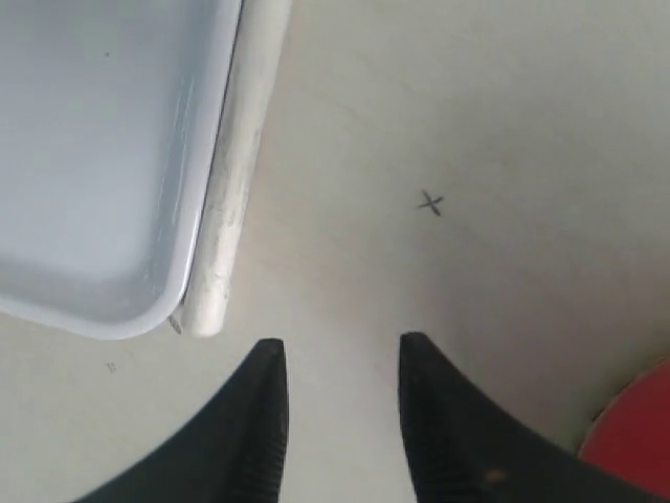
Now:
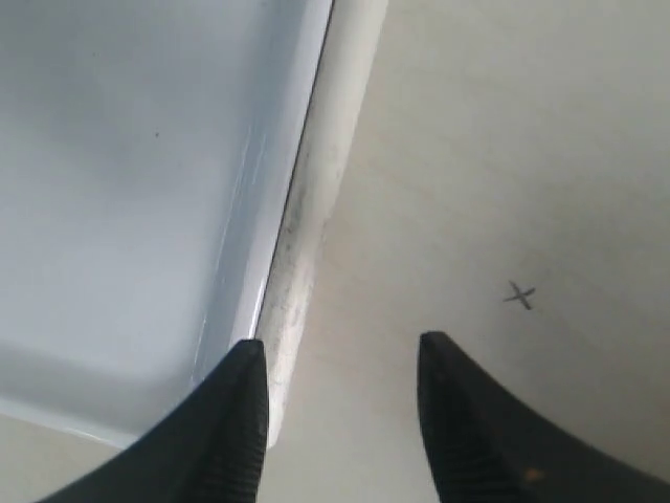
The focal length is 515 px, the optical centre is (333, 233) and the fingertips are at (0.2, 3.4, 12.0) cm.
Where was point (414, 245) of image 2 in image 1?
[337, 157]
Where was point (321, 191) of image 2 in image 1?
[252, 102]
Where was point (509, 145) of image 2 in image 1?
[421, 67]
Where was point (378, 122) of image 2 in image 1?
[303, 41]
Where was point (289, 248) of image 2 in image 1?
[224, 155]
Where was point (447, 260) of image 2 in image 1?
[367, 171]
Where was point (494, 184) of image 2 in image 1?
[408, 103]
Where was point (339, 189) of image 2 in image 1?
[269, 100]
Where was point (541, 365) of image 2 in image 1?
[450, 265]
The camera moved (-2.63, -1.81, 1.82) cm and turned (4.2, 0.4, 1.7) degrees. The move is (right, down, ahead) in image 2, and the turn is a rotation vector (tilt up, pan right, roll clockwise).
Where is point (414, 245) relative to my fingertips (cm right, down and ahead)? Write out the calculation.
Same point in image 1: (337, 157)
Lens distortion: small
Corrected for the turn = (337, 157) rotated by (-4.2, -0.4, -1.7) degrees = (332, 195)
Disparity in x = 332 - 414 = -82 px
Pixels from centre = 332 - 333 = -1 px
Depth = (focal length * move right - pixels from centre * move ahead) / disparity = (515 * (-2.63) - (-1) * 1.82) / (-82) = (-1354.45 - (-1.82)) / (-82) = -1352.63 / (-82) = 16.5 cm
Right of the camera = (x - centre x) * depth / focal length = (414 - 333) * 16.5 / 515 = 2.6 cm
Down from the camera = (y - centre y) * depth / focal length = (245 - 233) * 16.5 / 515 = 0.4 cm
From the fingertips = (right, down, depth) - fingertips = (2.6, 0.4, 16.5) - (0.2, 3.4, 12.0) = (2.4, -3.0, 4.5) cm
Would the fingertips close on that exact spot? no
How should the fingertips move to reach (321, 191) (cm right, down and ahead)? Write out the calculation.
Same point in image 1: (252, 102)
Lens distortion: small
Corrected for the turn = (252, 102) rotated by (-4.2, -0.4, -1.7) degrees = (246, 144)
Disparity in x = 246 - 321 = -75 px
Pixels from centre = 246 - 333 = -87 px
Depth = (focal length * move right - pixels from centre * move ahead) / disparity = (515 * (-2.63) - (-87) * 1.82) / (-75) = (-1354.45 - (-158.34)) / (-75) = -1196.11 / (-75) = 15.9 cm
Right of the camera = (x - centre x) * depth / focal length = (321 - 333) * 15.9 / 515 = -0.4 cm
Down from the camera = (y - centre y) * depth / focal length = (191 - 233) * 15.9 / 515 = -1.3 cm
From the fingertips = (right, down, depth) - fingertips = (-0.4, -1.3, 15.9) - (0.2, 3.4, 12.0) = (-0.6, -4.7, 3.9) cm
Would the fingertips close on that exact spot? no
